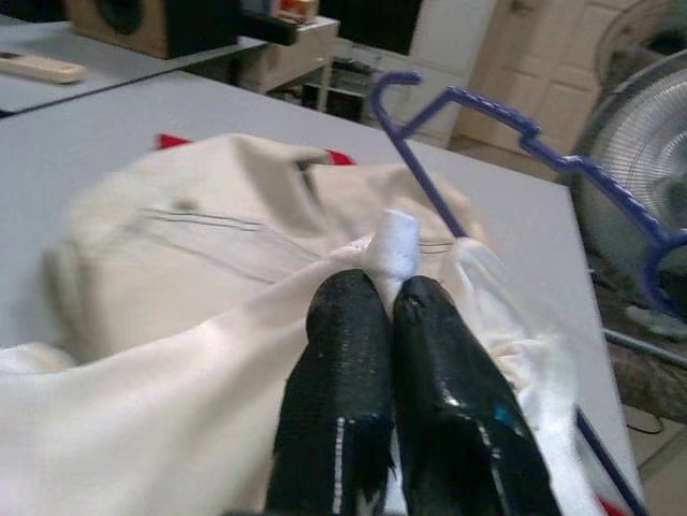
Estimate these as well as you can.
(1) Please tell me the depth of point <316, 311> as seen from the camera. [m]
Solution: 0.079 metres
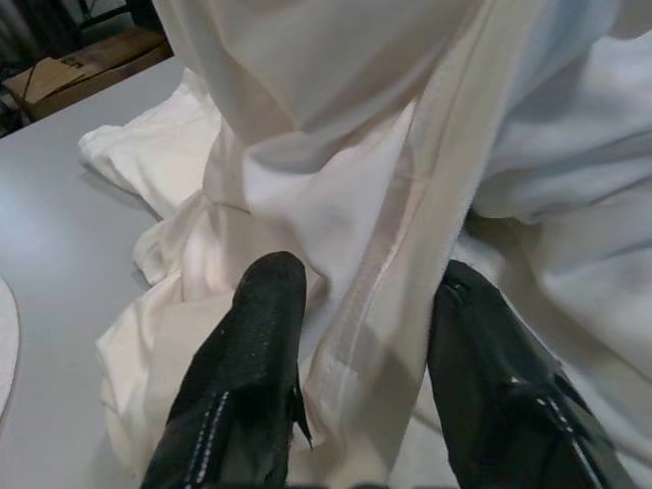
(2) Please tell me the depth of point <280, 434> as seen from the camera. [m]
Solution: 0.067 metres
